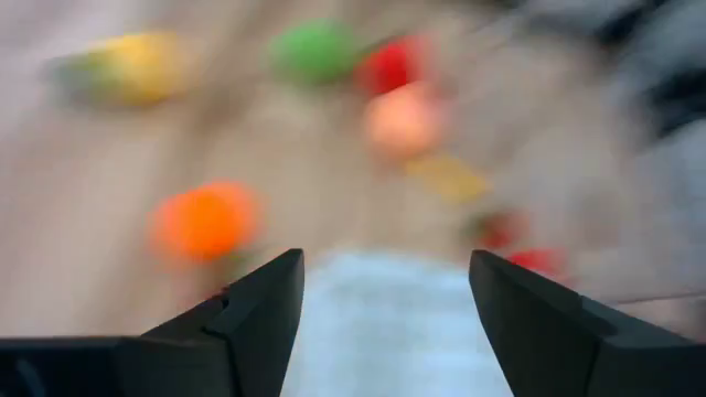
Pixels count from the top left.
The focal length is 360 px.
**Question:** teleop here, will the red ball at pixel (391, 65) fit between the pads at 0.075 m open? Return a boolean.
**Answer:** True

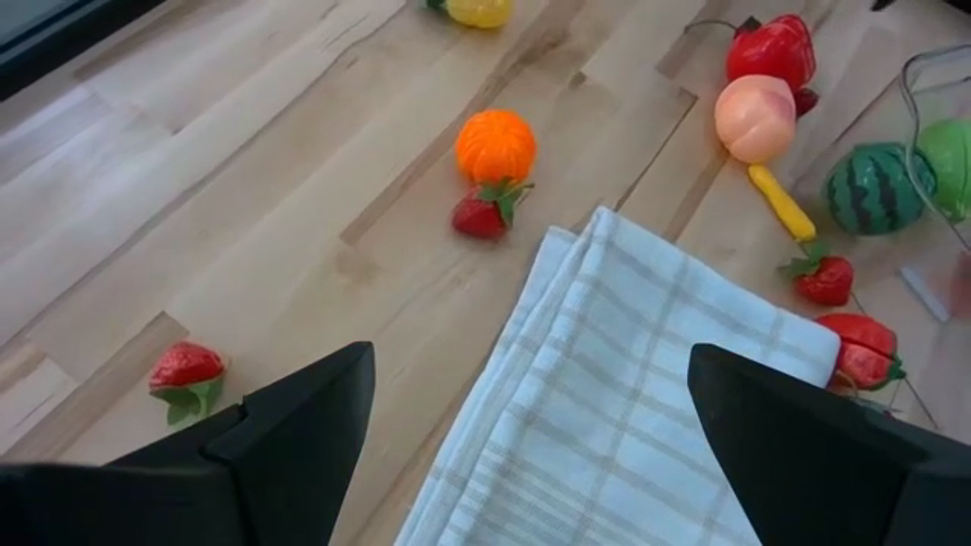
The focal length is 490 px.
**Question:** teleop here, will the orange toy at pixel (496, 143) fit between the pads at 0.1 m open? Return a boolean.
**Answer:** True

